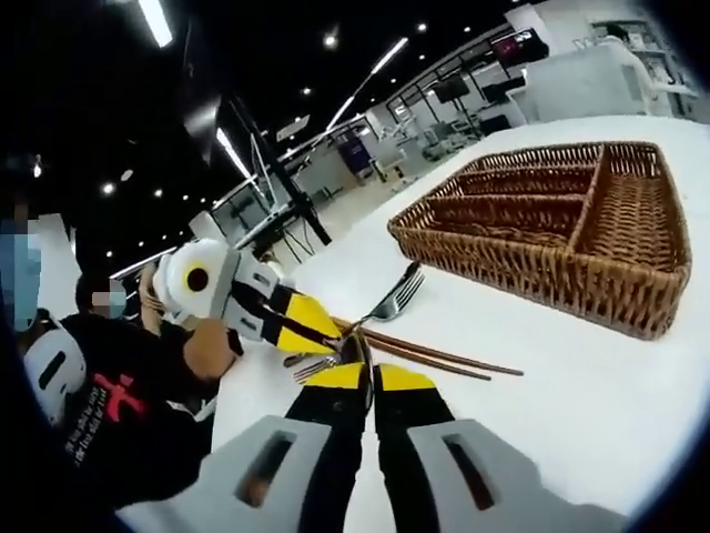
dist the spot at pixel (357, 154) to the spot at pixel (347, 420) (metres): 5.76
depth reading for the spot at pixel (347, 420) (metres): 0.06
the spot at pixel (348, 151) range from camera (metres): 5.19
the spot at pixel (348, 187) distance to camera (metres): 5.42
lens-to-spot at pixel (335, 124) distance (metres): 5.04
